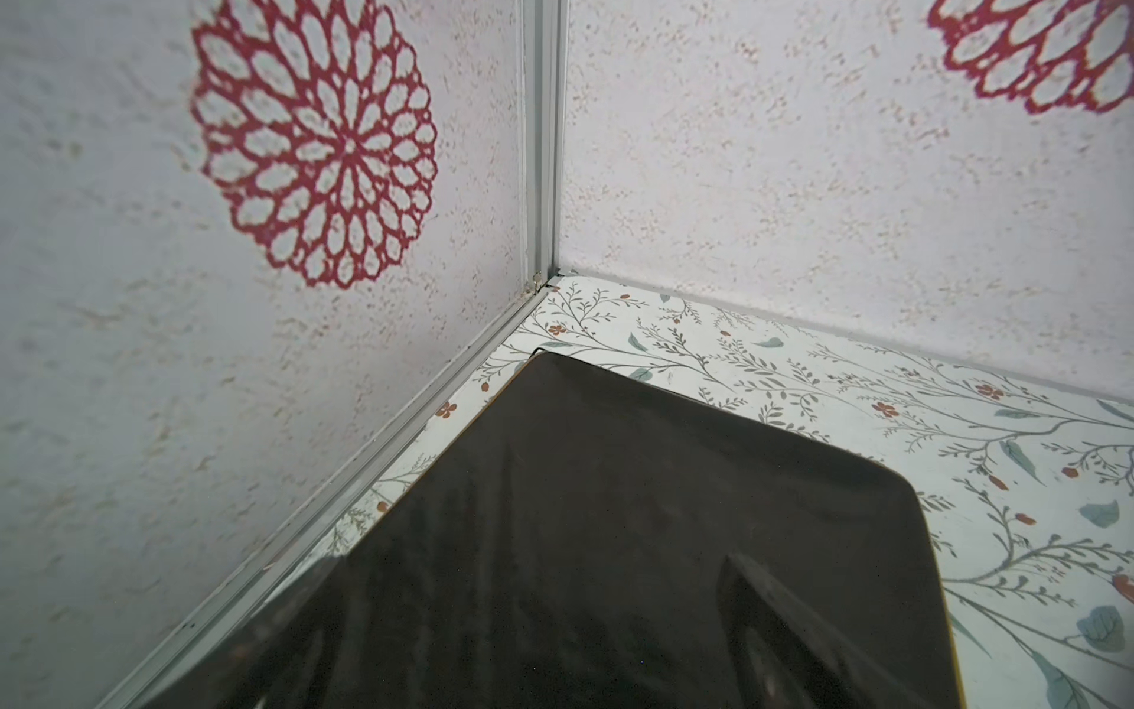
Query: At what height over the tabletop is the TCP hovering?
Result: 12.0 centimetres
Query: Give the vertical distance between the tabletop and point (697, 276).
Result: 0.0 centimetres
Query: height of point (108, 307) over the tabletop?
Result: 12.7 centimetres
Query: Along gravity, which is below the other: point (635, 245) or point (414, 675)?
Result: Point (635, 245)
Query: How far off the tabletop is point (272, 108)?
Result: 18.6 centimetres
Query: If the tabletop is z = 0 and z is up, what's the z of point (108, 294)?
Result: 13.2 centimetres
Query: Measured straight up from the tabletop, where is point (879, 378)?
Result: 0.0 centimetres
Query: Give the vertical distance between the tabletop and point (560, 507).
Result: 4.7 centimetres
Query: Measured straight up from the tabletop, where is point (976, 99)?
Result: 17.0 centimetres
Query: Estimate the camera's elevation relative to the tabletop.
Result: 21.7 centimetres
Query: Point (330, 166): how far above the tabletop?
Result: 15.3 centimetres
